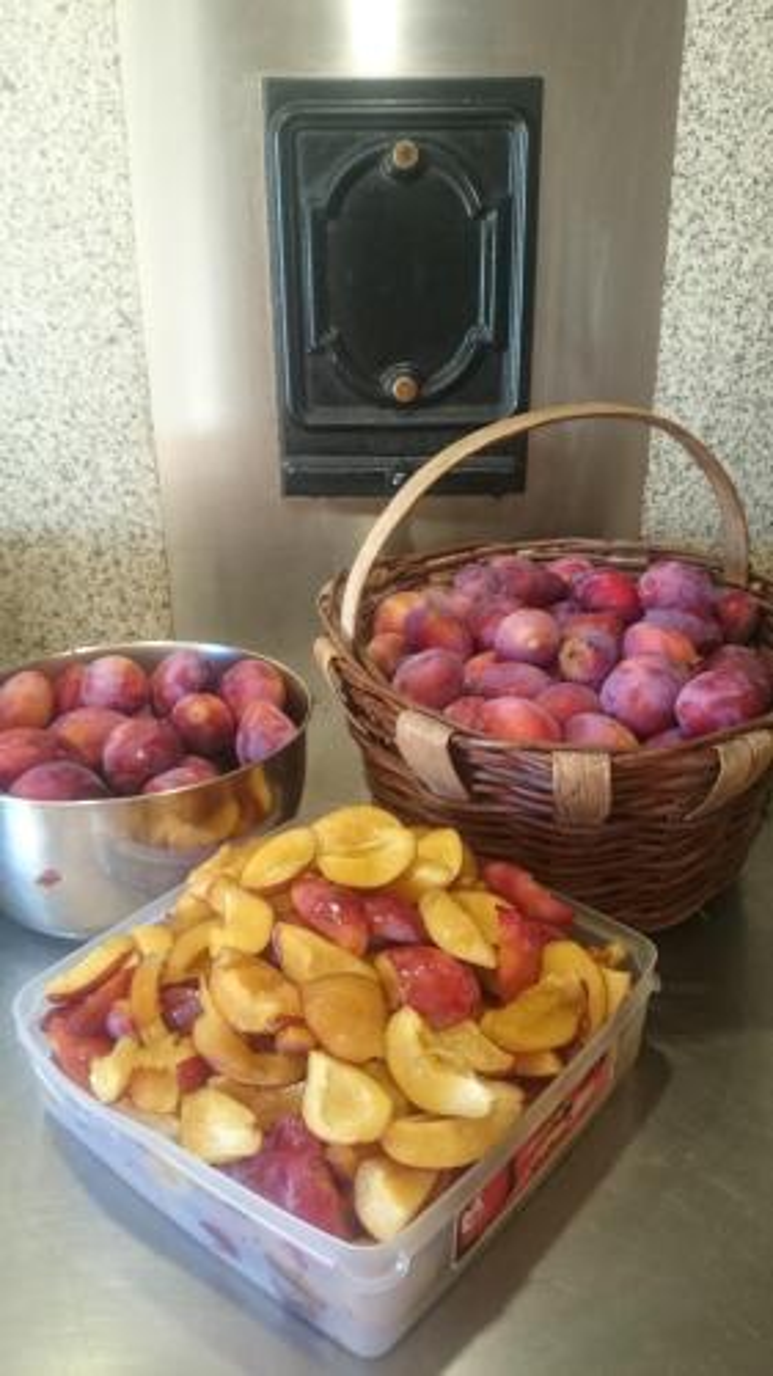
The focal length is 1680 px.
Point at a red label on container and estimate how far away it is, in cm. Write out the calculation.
Pixel: (532, 1157)
Edges: (455, 1259), (612, 1055)
Apparent size = sqrt((612 - 455)^2 + (1259 - 1055)^2) = 257 px
Real size: about 11.2 cm
Distance = focal length * real size / apparent size = 1680 * 11.2 / 257 = 73.2 cm
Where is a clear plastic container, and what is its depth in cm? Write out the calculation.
Pixel: (306, 1253)
Edges: (114, 1170), (576, 1137)
Apparent size = sqrt((576 - 114)^2 + (1170 - 1137)^2) = 463 px
Real size: about 19.3 cm
Distance = focal length * real size / apparent size = 1680 * 19.3 / 463 = 70.0 cm
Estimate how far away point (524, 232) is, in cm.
108.6
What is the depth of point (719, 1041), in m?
0.845
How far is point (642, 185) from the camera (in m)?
1.080
